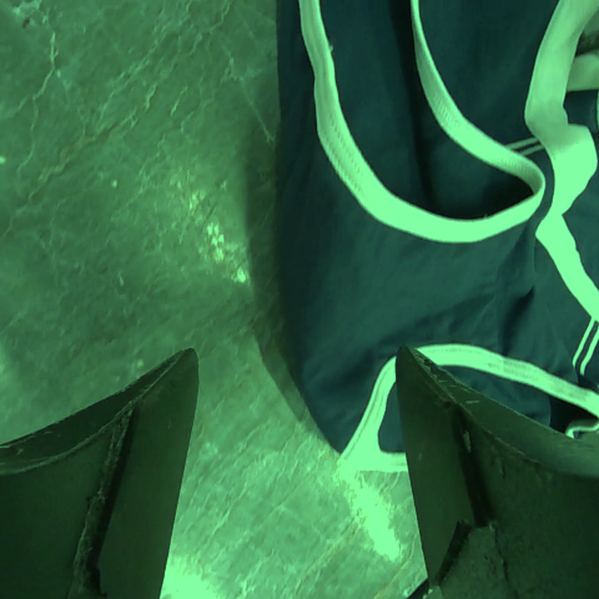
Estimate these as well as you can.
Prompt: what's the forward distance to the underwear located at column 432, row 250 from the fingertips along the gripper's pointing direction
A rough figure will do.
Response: 5 centimetres.

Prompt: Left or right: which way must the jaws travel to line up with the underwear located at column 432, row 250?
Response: Right.

